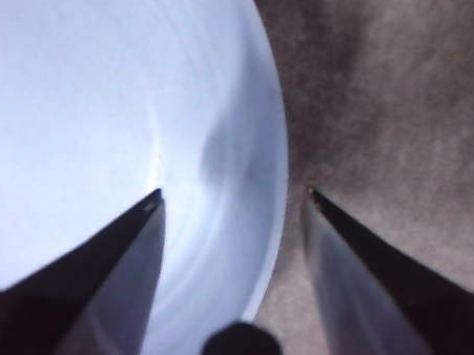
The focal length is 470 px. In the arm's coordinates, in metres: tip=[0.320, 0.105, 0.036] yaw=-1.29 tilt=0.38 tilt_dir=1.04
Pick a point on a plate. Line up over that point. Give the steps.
Plate: at (84, 66)
Where the gripper would land: (247, 212)
Error right in the image: about -0.056 m
Error up in the image: about 0.040 m
Image right, in the arm's axes = (cos(yaw), sin(yaw)) = (cos(-1.29), sin(-1.29)) = (0.277, -0.961)
Image up, in the arm's axes = (-sin(yaw), cos(yaw)) = (0.961, 0.277)
Move = error right * image right + error up * image up = -0.056 * (0.277, -0.961) + 0.040 * (0.961, 0.277) = (0.023, 0.065) m
Target = tip + move = (0.320, 0.105) + (0.023, 0.065) = (0.343, 0.170) m
Length of the move = sqrt(0.023^2 + 0.065^2) = 0.069 m
Lined up before moving (within 0.02 m)? 0.069 >= 0.02, so no
